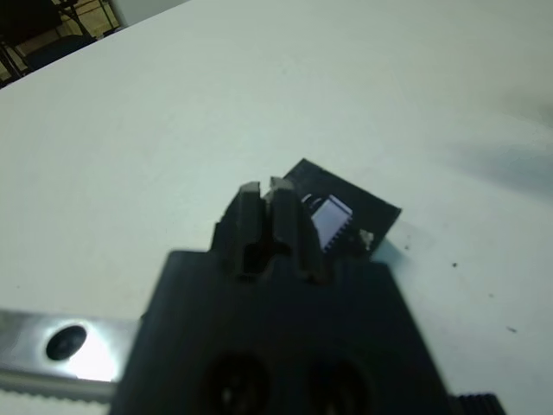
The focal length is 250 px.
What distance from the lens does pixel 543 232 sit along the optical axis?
0.124 meters

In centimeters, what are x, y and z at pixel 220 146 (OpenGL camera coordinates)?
(-3.4, 5.2, -21.3)

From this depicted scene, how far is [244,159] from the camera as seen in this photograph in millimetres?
198

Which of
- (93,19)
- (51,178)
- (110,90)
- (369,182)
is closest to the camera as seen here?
(369,182)

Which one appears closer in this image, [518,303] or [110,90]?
[518,303]

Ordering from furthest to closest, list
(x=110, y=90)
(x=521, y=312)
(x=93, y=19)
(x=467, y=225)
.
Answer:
(x=93, y=19) → (x=110, y=90) → (x=467, y=225) → (x=521, y=312)

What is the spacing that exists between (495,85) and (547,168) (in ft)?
0.305

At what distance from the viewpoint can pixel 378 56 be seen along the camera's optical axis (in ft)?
0.838

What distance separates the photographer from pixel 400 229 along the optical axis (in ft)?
0.455

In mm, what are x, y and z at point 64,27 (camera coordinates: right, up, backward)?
(-1704, 1568, -2142)

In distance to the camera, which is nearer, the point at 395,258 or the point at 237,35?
the point at 395,258

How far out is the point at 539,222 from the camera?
127 mm

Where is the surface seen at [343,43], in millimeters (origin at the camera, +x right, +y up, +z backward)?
(92, 186, -286)

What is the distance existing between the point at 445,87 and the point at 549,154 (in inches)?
3.57

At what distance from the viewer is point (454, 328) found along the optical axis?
10.7cm

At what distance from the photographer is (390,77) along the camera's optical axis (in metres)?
0.229

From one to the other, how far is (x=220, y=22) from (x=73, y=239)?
1.293 feet

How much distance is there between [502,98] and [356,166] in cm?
13.0

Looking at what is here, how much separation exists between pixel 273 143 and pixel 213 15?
377mm

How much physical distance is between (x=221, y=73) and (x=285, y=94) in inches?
3.89

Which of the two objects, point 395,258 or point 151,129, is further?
point 151,129

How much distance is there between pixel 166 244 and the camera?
161 mm

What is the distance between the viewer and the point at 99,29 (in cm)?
237.2
